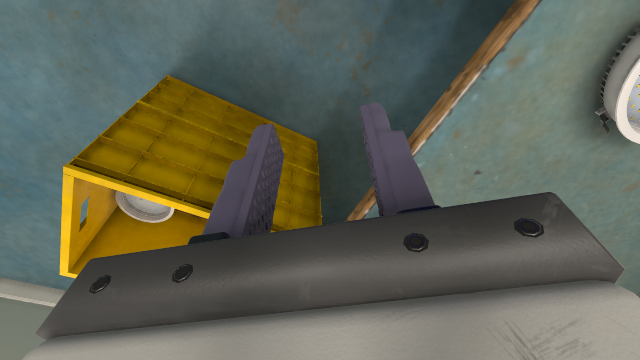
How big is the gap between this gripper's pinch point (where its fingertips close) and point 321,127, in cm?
106.9

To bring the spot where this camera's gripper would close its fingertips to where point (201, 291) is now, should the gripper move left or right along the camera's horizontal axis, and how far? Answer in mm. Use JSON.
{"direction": "left", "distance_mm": 24}

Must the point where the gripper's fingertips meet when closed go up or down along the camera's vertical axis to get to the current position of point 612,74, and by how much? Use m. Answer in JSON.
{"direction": "up", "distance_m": 0.090}

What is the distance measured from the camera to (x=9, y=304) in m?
1.644

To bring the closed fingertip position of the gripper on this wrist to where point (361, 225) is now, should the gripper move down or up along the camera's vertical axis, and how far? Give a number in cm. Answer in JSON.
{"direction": "down", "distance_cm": 3.4}

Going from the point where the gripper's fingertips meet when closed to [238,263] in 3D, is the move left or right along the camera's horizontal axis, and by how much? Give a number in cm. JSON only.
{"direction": "left", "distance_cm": 1.8}

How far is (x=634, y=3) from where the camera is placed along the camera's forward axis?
0.300 metres

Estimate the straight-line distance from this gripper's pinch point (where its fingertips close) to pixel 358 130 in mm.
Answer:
1093

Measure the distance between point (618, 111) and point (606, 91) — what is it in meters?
0.030

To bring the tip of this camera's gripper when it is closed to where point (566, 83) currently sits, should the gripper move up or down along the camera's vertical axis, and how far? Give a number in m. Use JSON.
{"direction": "up", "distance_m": 0.088}

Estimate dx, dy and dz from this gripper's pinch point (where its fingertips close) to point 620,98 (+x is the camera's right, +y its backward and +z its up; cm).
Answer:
(31.5, -16.3, 6.1)

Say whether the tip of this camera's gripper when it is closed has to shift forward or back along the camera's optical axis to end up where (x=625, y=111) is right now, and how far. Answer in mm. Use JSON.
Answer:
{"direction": "forward", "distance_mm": 172}

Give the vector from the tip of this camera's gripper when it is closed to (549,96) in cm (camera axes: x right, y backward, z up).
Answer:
(27.4, -20.7, 7.5)

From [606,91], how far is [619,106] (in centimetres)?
2.9

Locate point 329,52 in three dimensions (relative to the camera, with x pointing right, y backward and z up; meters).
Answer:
(0.033, -1.031, 0.439)

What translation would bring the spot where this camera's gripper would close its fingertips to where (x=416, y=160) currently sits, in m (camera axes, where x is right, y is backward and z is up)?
(0.131, -0.256, 0.002)

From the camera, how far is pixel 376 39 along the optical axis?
3.317ft

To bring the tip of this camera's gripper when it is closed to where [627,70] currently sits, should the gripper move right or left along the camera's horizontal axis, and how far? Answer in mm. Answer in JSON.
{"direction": "right", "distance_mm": 317}

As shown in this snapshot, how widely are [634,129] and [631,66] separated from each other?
84 mm

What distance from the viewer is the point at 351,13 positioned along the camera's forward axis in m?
0.961
